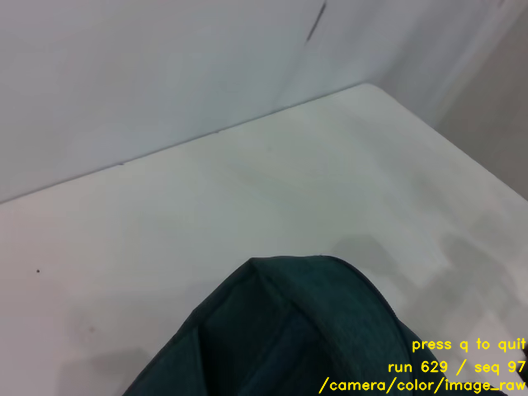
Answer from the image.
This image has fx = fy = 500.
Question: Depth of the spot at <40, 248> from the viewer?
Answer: Roughly 380 mm.

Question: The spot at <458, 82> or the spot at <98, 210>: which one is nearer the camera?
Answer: The spot at <98, 210> is closer to the camera.

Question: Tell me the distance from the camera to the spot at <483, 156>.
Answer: Around 1509 mm.

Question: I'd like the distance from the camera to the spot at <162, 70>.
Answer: 417 mm from the camera.

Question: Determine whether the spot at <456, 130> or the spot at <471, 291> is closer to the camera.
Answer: The spot at <471, 291>.

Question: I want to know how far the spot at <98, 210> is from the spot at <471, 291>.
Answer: Looks like 394 mm.

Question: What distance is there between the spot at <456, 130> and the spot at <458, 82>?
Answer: 215 mm or so.

